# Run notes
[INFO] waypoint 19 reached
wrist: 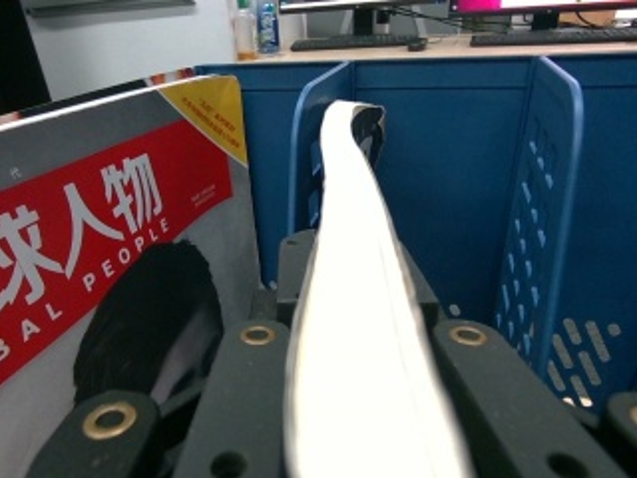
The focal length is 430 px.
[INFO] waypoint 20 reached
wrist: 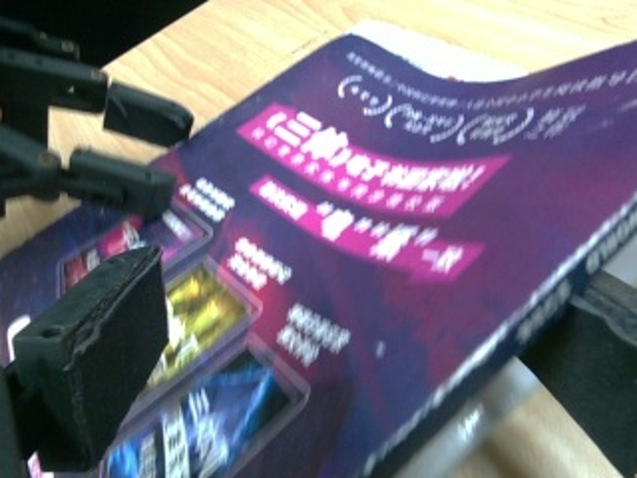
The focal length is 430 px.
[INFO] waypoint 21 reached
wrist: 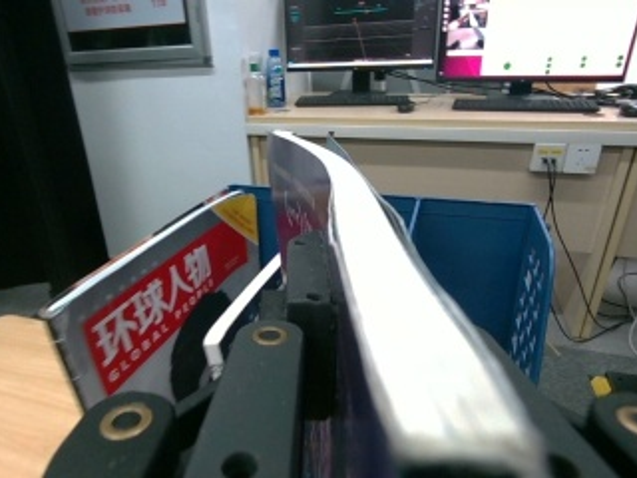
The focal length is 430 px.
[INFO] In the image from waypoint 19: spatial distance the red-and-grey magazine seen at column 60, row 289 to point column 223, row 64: 14.2 cm
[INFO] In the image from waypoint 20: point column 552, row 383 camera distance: 8.5 cm
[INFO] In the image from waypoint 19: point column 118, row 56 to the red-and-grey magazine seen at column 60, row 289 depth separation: 126.0 cm
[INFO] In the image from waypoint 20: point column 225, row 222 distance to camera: 17.0 cm
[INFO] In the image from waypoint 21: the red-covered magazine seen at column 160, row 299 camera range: 28.0 cm
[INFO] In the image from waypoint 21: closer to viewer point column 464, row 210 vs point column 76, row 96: point column 464, row 210
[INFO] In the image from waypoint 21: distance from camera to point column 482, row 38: 154.4 cm
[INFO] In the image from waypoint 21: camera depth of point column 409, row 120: 137.7 cm
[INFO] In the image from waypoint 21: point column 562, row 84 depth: 161.8 cm
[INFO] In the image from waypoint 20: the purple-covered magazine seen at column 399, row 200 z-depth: 15.3 cm
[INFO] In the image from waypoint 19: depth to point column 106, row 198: 15.7 cm
